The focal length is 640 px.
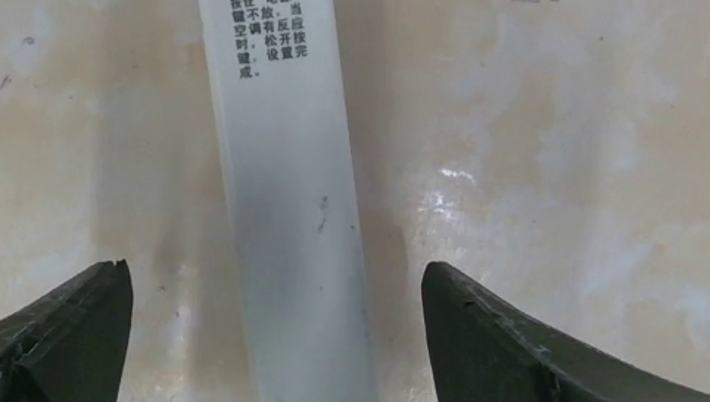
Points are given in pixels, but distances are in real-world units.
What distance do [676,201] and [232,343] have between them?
12.4cm

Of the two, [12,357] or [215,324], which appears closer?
[12,357]

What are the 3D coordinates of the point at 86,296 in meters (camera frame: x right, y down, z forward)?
(-0.050, 0.018, 0.113)

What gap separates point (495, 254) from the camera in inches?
6.82

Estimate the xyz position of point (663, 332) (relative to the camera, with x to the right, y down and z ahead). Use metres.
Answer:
(0.083, 0.035, 0.182)

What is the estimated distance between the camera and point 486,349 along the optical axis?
106mm

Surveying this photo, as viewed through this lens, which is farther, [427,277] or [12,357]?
[427,277]

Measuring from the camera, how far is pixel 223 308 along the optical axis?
6.53 inches

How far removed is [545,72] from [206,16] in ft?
0.290

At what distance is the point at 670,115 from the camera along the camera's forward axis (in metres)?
0.175

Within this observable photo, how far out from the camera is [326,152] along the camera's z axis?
13.9 cm

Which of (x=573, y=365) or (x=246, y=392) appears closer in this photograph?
(x=573, y=365)

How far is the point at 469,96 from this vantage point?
0.167 m

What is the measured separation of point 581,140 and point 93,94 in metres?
0.126

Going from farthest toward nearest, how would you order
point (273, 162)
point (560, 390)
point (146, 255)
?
1. point (146, 255)
2. point (273, 162)
3. point (560, 390)

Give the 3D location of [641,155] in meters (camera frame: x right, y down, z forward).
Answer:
(0.075, -0.012, 0.175)

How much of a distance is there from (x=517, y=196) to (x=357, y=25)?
2.40 inches

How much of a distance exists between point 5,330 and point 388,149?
101 millimetres

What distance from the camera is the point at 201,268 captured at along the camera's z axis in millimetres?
164

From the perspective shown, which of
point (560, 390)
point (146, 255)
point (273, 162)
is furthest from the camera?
point (146, 255)

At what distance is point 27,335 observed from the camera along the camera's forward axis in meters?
0.093

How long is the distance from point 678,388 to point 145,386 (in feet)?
0.423

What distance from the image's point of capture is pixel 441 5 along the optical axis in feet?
0.536
